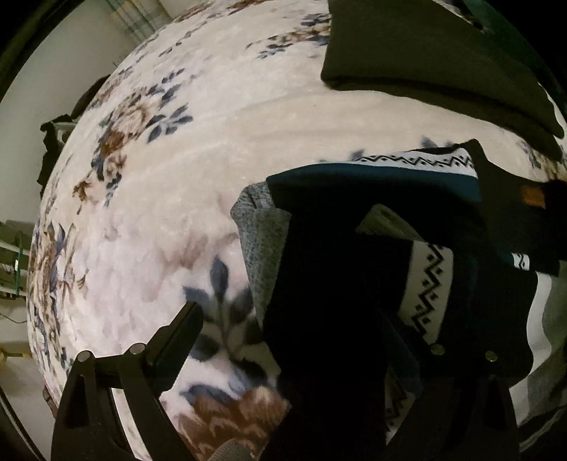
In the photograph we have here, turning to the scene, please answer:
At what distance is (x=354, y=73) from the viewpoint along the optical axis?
0.492 ft

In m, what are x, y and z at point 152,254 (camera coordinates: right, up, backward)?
(-0.111, -0.013, -0.158)

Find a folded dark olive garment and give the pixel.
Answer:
[425, 60]

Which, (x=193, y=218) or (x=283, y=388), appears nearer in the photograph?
(x=283, y=388)

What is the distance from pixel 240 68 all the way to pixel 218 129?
0.106m

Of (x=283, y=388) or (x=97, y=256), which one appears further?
(x=97, y=256)

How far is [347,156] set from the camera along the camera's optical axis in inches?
5.80

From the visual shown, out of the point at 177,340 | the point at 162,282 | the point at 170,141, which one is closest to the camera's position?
the point at 177,340

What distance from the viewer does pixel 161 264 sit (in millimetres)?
154

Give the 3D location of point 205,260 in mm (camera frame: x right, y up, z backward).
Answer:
(-57, -15, -147)

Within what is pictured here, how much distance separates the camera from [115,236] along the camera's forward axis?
17.3cm

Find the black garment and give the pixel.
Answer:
[330,284]

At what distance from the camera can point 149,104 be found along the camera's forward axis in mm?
218

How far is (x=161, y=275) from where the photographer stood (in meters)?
0.151

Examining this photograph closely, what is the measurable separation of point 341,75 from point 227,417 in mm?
301

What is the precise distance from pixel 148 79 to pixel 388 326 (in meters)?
0.462

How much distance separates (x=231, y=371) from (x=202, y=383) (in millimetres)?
28

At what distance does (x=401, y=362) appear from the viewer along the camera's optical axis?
7.1 centimetres

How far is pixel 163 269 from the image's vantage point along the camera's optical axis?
152 millimetres
